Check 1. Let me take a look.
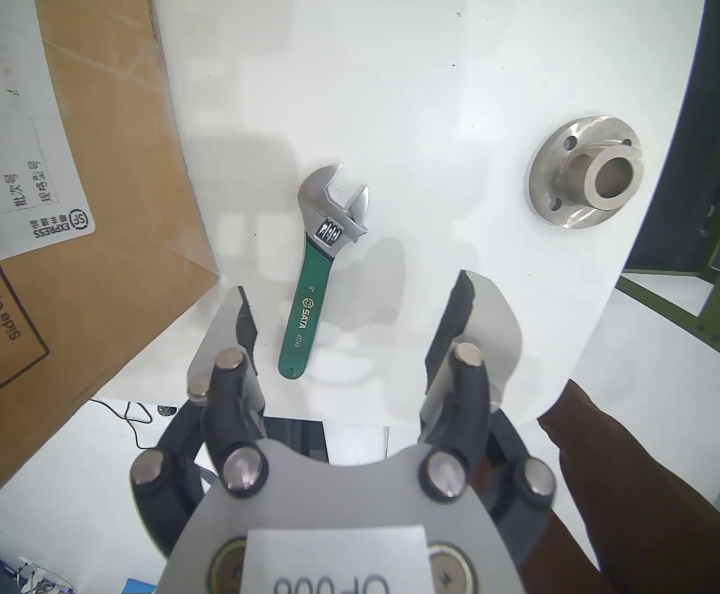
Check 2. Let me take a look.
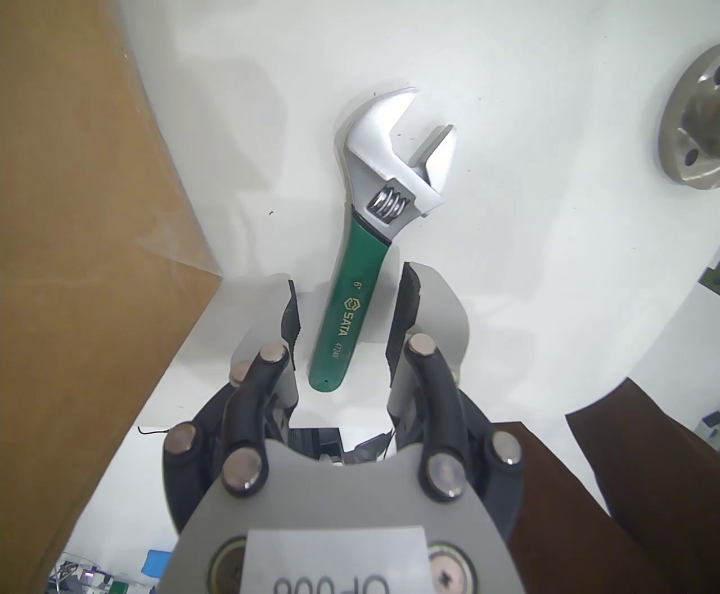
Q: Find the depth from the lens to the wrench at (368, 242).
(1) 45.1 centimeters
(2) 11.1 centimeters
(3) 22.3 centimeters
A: (2)
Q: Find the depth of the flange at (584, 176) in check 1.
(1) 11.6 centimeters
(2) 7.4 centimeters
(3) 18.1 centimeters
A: (1)
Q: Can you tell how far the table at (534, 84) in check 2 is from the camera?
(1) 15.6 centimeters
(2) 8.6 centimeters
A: (2)
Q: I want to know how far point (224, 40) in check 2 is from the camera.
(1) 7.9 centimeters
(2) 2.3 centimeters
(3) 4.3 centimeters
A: (1)
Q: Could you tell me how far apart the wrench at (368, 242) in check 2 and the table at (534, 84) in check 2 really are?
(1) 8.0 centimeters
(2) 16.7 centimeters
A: (1)
